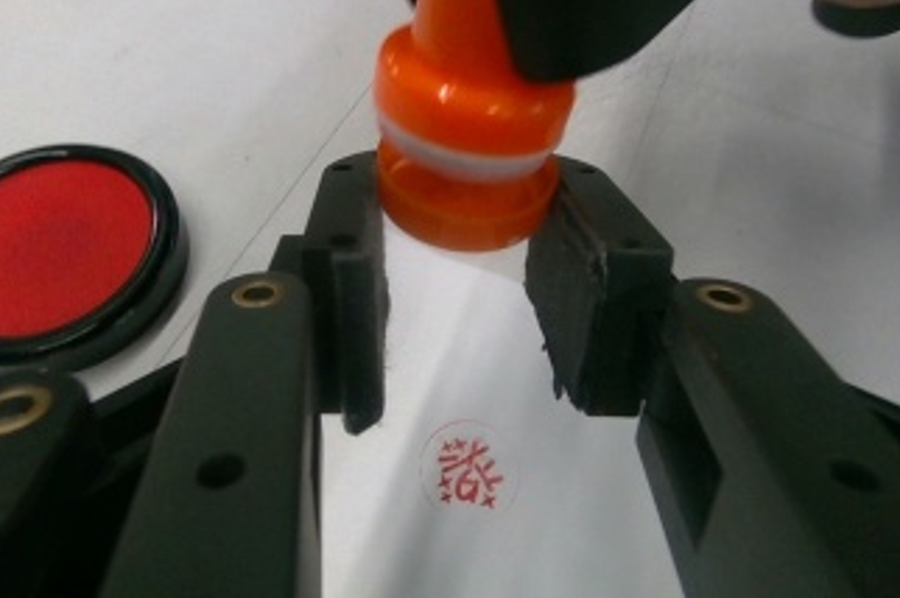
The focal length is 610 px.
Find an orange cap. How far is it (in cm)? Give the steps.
Location: (470, 121)
Endpoints: (375, 89), (571, 89)
Span in the image = 571 − 375 = 196 px
True span ≈ 2.6 cm
Distance from the camera = focal length × true span / span in the image = 610 × 2.6 / 196 = 8.1 cm
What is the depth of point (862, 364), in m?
0.163
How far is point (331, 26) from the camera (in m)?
0.229
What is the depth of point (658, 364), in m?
0.074
